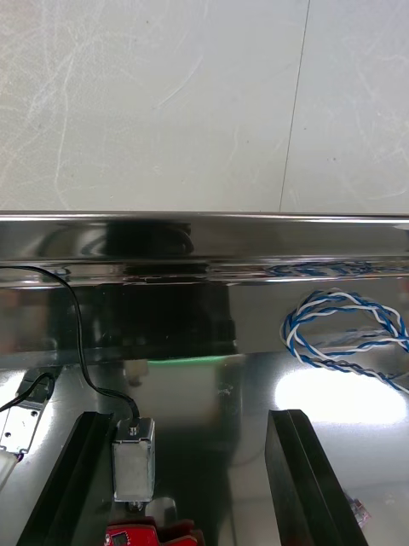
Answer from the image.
Between point [159, 424] and the tray at [205, 230], the one that lies farther from the camera is point [159, 424].
Point [383, 461] sits 16 cm from the camera.
Of the pair point [165, 159] and point [205, 473], the one farther out is point [205, 473].
In the real scene, the tray at [205, 230] and point [159, 424] are separated by 9 cm, point to point.
